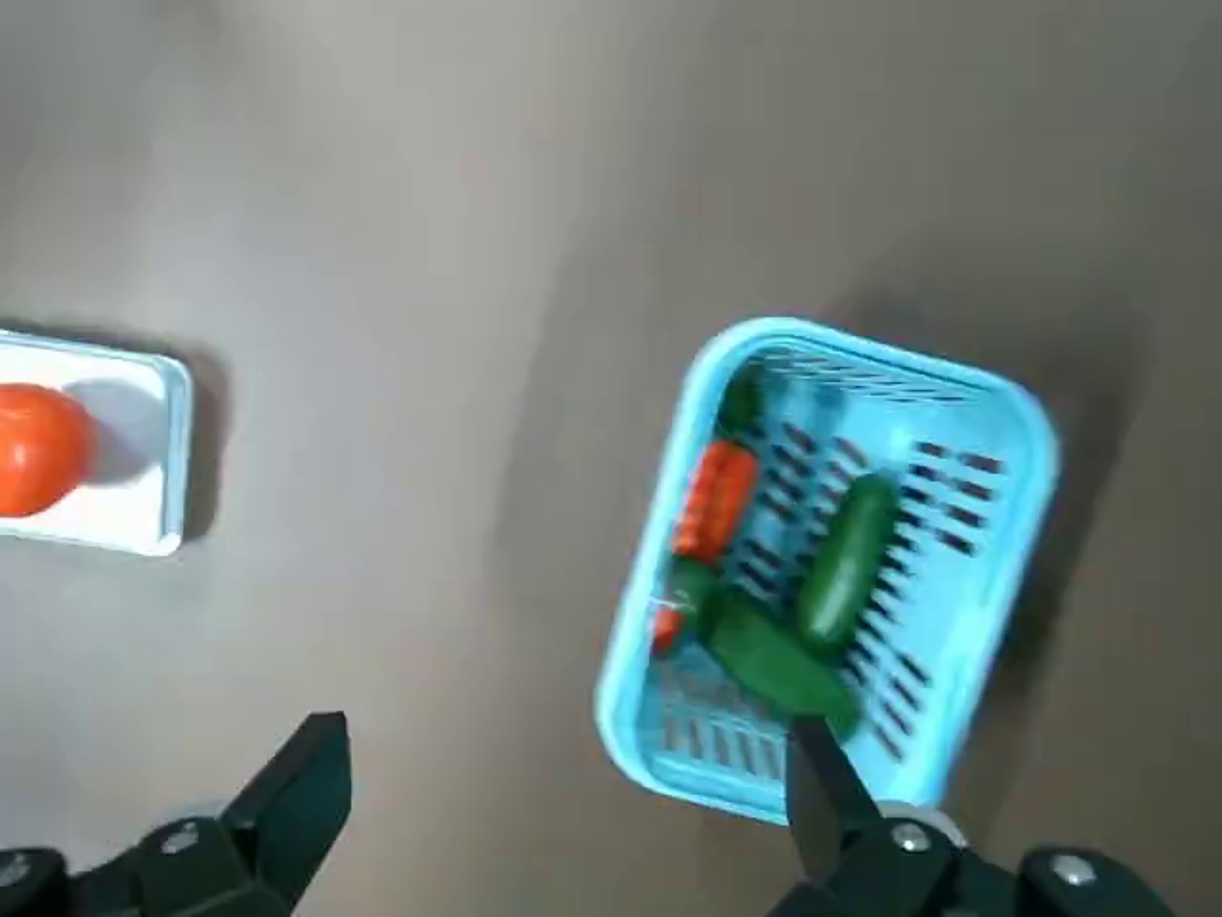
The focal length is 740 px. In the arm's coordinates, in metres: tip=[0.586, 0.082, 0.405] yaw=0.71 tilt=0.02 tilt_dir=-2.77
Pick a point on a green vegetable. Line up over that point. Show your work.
Green vegetable: pixel (833, 597)
Where the gripper would land: (615, 477)
Offset right in the image ≈ 0.152 m
Offset up in the image ≈ -0.079 m
Image right, in the arm's axes = (cos(yaw), sin(yaw)) = (cos(0.71), sin(0.71)) = (0.758, 0.652)
Image up, in the arm's axes = (-sin(yaw), cos(yaw)) = (-0.652, 0.758)
Move = offset right × image right + offset up × image up = 0.152 × (0.758, 0.652) + (-0.079) × (-0.652, 0.758) = (0.167, 0.039) m
New position = tip + move = (0.586, 0.082) + (0.167, 0.039) = (0.753, 0.121) m
Distance to move = √(0.167² + 0.039²) = 0.171 m
Lined up before the move (within 0.02 m)? 0.171 ≥ 0.02, so no
